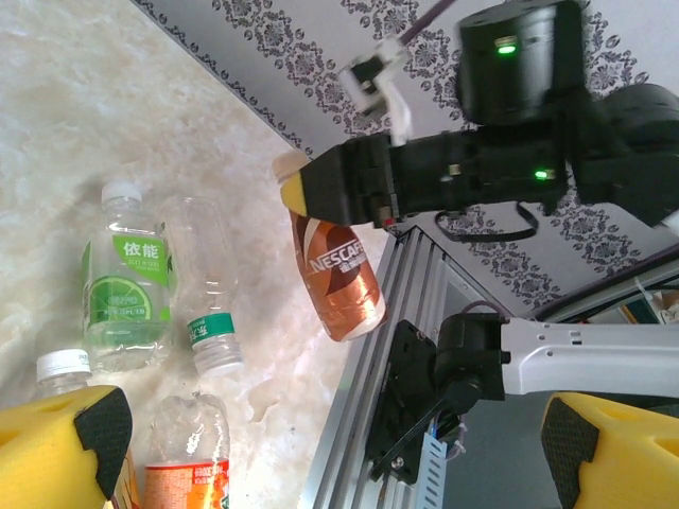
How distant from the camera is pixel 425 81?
580mm

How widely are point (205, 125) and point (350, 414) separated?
0.390 metres

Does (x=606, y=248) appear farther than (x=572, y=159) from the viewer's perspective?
Yes

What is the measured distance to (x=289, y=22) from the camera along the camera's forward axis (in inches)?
23.07

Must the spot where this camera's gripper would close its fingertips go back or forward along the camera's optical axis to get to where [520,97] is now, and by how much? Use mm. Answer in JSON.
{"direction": "forward", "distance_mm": 147}

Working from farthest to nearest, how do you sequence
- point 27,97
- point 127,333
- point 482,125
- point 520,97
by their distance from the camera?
point 27,97
point 127,333
point 482,125
point 520,97

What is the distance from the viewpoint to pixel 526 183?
0.271 m

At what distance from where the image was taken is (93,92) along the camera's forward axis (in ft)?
1.461

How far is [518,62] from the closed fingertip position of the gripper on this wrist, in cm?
22.4

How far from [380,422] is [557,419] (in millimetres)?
400

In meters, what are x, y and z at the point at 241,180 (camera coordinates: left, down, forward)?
(0.114, -0.096, 0.520)

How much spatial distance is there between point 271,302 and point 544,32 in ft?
1.125

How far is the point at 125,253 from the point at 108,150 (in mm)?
162

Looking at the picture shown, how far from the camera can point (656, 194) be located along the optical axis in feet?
0.785

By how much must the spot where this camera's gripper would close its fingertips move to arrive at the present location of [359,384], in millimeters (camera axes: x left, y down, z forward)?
(-30, 111, 387)

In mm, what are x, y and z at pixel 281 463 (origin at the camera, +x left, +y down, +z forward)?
(46, 187, 377)

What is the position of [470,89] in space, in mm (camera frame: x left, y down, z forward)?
(-84, -103, 254)

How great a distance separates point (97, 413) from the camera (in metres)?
0.083

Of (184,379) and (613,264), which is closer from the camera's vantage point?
(184,379)

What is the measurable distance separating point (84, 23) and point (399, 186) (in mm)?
445

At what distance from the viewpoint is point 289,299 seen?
0.475 meters

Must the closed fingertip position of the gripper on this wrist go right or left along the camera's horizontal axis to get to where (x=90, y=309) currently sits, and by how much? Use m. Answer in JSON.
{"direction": "left", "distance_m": 0.174}

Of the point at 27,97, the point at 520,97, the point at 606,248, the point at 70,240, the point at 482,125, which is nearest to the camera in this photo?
the point at 520,97

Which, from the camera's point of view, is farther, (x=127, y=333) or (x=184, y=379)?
(x=184, y=379)

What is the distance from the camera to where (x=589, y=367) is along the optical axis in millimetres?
374

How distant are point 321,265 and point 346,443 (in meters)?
0.215

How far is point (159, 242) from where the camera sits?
34.5 centimetres
